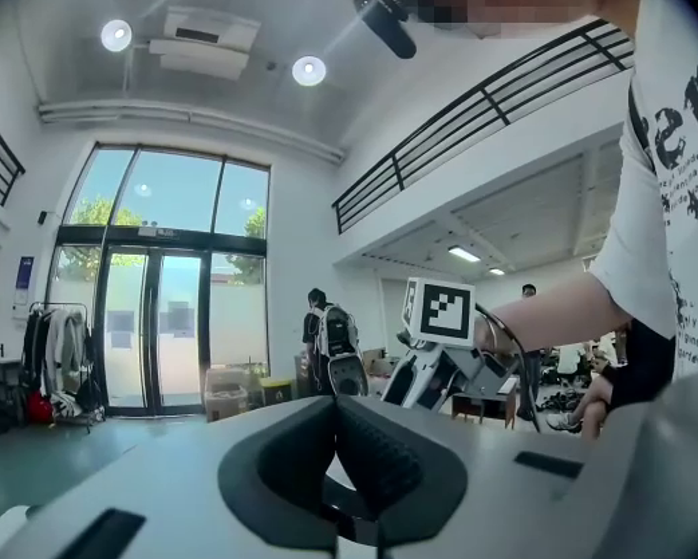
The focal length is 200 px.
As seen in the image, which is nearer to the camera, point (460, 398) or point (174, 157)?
point (460, 398)

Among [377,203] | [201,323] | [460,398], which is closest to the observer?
[460,398]

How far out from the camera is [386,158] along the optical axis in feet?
11.378

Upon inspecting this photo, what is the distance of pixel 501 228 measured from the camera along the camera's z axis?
3703 millimetres

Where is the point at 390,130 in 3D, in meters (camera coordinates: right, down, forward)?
(0.851, -2.972, 3.586)

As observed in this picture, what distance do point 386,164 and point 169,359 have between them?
5.111 meters

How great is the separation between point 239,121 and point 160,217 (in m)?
2.419

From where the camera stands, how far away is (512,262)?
566.1 cm

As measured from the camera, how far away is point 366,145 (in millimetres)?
4143

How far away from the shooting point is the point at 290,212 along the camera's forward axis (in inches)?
160.12

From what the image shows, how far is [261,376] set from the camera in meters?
3.075

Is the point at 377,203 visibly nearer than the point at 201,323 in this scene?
No

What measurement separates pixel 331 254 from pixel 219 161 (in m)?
3.268

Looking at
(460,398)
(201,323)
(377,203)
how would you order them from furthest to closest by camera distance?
(377,203), (201,323), (460,398)

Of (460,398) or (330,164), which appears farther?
(330,164)

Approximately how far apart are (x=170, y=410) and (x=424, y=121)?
6.307 meters

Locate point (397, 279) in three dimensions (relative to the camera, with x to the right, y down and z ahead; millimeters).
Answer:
(1332, -9, 5538)

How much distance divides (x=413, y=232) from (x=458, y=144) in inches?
66.04

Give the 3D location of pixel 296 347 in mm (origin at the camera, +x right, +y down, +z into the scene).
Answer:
(-947, 1241, 3462)

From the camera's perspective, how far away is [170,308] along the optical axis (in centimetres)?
252.2

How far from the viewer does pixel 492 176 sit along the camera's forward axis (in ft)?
6.582

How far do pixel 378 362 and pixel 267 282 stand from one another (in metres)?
2.844

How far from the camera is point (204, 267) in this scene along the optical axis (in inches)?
117.86
